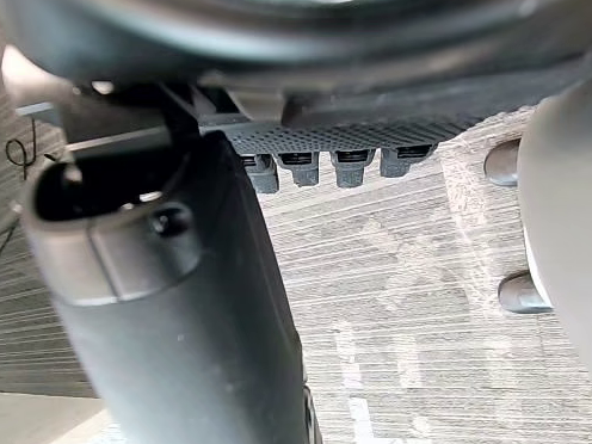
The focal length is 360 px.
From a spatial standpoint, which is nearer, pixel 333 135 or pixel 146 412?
pixel 146 412

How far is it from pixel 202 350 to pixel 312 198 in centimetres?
67.2

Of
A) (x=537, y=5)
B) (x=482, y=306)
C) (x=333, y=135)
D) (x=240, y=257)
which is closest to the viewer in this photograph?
(x=537, y=5)

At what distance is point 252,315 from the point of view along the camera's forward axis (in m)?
0.069

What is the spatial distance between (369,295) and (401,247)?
119 millimetres

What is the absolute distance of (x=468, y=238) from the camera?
0.608 meters

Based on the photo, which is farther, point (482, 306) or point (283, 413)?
point (482, 306)

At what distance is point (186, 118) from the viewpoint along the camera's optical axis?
6.4 centimetres

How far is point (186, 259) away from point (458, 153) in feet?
2.064

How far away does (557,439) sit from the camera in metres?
0.576

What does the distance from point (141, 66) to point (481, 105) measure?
0.179 feet

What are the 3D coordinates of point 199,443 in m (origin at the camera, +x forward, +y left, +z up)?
(0.070, 0.019, -0.045)

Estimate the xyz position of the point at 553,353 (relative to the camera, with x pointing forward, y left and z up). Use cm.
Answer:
(56.7, -43.5, -22.3)

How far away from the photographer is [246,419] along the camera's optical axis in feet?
0.236

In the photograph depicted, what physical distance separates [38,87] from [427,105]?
0.203 feet

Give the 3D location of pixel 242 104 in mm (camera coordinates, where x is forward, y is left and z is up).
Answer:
(61, 9, 19)

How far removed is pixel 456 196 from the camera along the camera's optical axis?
2.003 ft

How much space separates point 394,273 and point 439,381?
8.98 inches

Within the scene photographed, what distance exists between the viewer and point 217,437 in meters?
0.071

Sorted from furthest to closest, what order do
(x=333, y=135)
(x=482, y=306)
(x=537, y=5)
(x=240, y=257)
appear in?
(x=482, y=306) > (x=333, y=135) > (x=240, y=257) > (x=537, y=5)

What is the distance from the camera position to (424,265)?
0.647 m

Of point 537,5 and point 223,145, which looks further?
point 223,145

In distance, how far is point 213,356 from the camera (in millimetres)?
65
